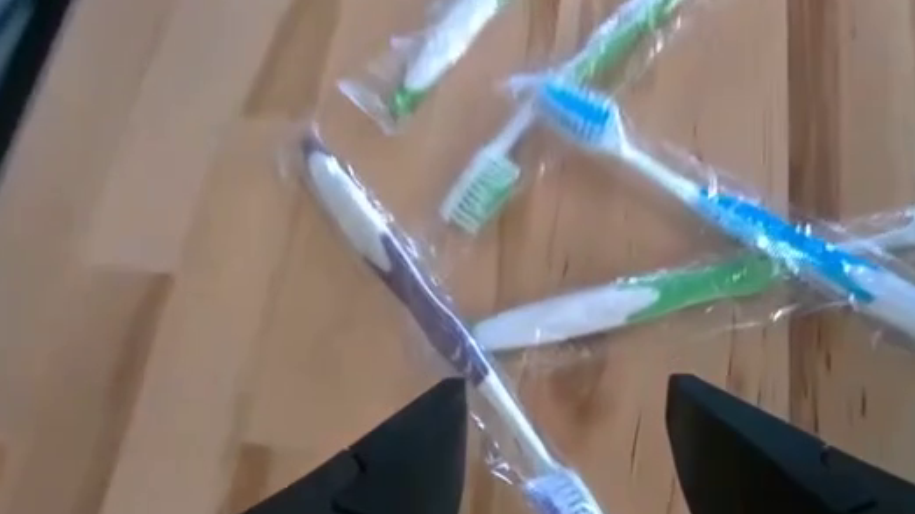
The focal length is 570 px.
Am I to the right of the toothbrush at <840, 272>, meaning I should slide left? (yes/no)
=> No
remaining gripper advance to the toothbrush at <840, 272>, in cm? No need to be exact.
=> 8 centimetres ahead.
